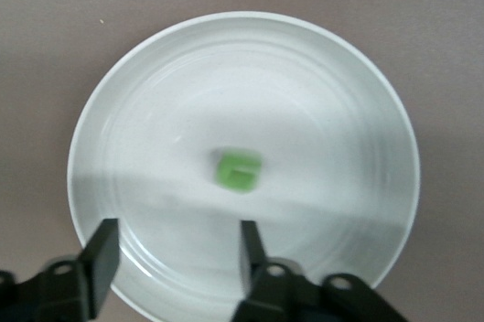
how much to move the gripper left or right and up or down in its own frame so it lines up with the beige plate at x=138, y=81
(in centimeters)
2.6 left and 7.1 up
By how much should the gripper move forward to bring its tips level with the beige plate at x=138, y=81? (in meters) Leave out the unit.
0.046
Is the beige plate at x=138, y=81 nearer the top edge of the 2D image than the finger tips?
yes
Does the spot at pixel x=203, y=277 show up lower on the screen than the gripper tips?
yes
